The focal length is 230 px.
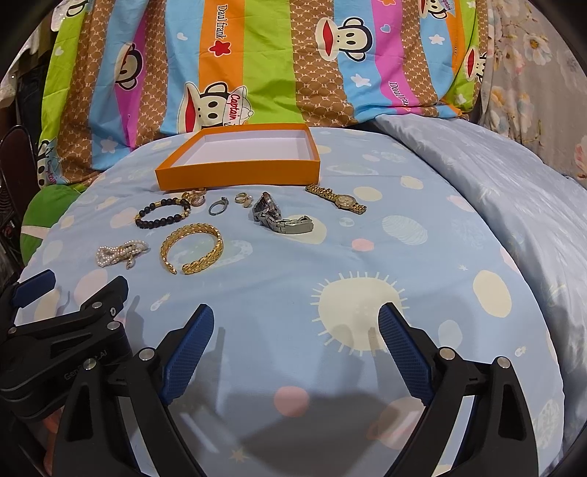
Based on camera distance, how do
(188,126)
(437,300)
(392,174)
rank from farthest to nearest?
1. (188,126)
2. (392,174)
3. (437,300)

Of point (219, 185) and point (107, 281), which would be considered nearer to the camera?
point (107, 281)

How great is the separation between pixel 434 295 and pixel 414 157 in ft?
1.064

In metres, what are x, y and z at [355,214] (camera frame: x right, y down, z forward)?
(0.063, -0.033, 0.227)

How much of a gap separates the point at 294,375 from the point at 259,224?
139 mm

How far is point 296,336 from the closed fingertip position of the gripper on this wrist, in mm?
19

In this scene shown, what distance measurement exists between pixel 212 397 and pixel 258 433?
33mm

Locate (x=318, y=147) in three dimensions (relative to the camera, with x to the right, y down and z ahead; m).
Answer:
(0.042, -0.172, 0.369)

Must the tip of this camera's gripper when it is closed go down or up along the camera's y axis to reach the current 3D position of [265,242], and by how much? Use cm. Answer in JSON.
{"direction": "up", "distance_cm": 4.0}

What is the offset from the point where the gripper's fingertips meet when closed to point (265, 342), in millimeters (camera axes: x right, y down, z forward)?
(-19, 22, 0)

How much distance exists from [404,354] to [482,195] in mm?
288

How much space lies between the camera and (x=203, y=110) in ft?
1.622

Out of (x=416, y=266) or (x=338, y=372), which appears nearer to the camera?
(x=338, y=372)

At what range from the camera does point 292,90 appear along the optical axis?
0.525 meters

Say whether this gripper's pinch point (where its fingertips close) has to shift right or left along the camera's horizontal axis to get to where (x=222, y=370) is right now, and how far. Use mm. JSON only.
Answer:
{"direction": "left", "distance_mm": 43}

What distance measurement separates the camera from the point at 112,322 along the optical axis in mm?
78

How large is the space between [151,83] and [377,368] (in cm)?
86.7

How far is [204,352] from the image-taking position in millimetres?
121

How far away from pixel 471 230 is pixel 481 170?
0.585 ft

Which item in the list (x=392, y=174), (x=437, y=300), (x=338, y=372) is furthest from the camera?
(x=392, y=174)

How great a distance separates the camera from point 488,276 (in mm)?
162

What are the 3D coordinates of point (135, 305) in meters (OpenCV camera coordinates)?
(-0.125, 0.046, 0.142)

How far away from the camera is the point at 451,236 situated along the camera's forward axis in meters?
0.203

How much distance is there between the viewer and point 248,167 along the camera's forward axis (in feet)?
0.812

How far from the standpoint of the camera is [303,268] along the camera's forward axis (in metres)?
0.172

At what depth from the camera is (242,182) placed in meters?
0.261

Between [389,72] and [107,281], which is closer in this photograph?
[107,281]
